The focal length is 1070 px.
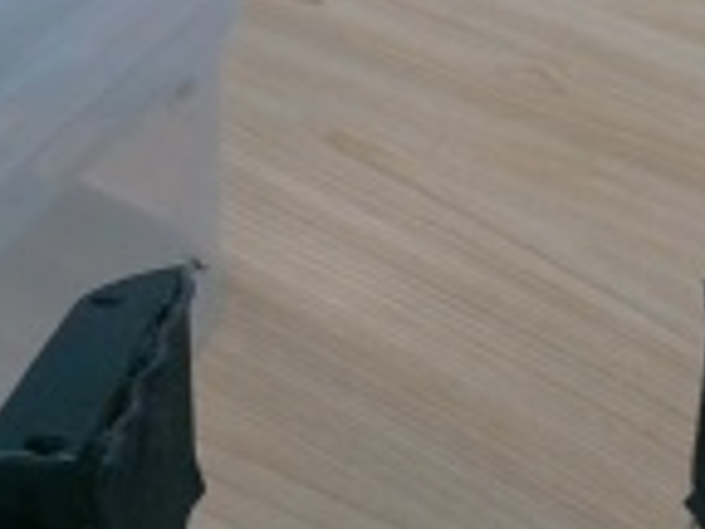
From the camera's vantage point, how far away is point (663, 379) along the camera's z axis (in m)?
0.257

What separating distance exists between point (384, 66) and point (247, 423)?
5.27 inches

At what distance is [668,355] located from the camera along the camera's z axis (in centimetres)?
26.2

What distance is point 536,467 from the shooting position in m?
0.239

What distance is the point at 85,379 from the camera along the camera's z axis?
8.1 cm

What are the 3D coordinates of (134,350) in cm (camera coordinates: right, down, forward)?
(-1.7, 0.7, 8.5)

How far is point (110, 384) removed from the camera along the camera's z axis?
79 millimetres

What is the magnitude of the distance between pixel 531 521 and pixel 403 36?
169 mm

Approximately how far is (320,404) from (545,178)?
99 millimetres

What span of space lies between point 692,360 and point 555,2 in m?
0.145

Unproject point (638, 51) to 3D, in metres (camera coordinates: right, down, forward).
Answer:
(0.091, -0.068, 0.340)

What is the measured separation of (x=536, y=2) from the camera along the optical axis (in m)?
0.354

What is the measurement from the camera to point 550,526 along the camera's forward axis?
22.9cm

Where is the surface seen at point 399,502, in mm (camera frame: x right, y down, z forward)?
(10, 52, 231)

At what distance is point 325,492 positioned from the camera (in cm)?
23.2

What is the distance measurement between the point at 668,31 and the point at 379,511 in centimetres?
20.1

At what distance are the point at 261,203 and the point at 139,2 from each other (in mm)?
117

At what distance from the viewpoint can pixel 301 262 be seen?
0.902ft
